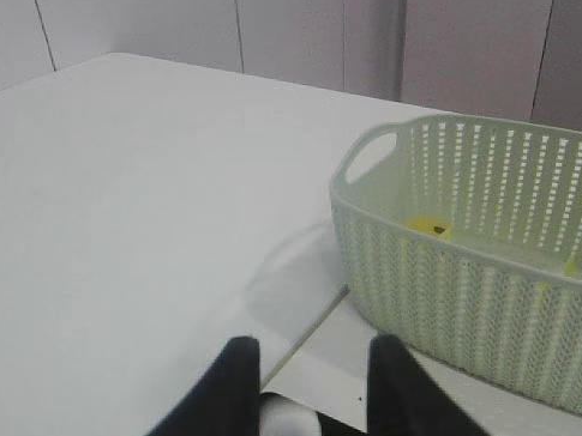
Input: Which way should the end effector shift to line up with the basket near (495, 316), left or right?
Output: right
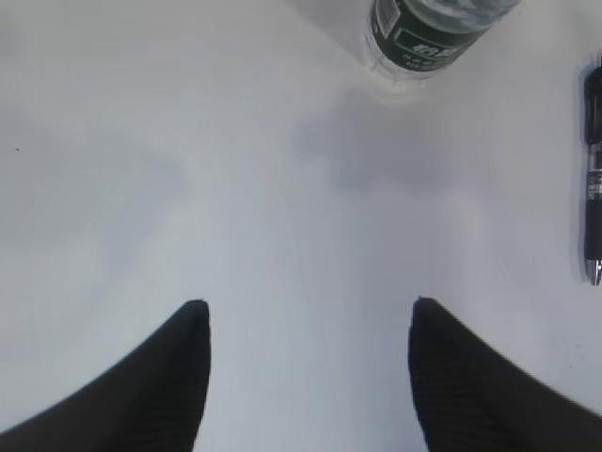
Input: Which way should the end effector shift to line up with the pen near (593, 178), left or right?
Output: right
